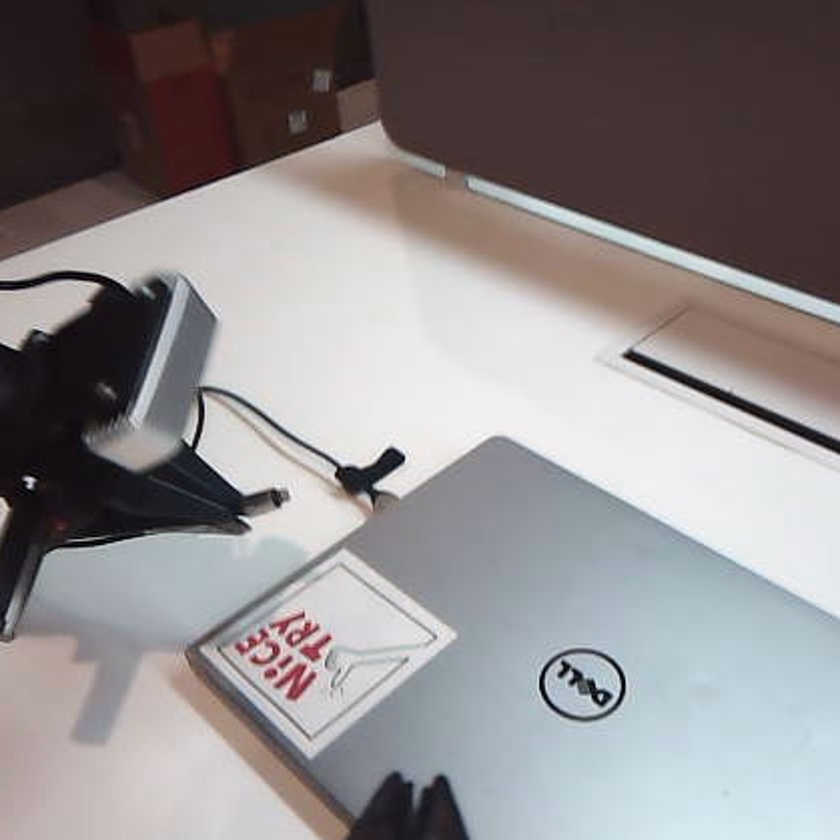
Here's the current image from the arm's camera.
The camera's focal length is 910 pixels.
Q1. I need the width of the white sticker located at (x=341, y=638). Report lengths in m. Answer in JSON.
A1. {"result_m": 0.086}

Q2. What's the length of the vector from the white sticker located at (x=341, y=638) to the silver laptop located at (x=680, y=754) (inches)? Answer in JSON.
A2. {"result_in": 6.7}

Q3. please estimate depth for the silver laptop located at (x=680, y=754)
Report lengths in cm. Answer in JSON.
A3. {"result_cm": 39.7}

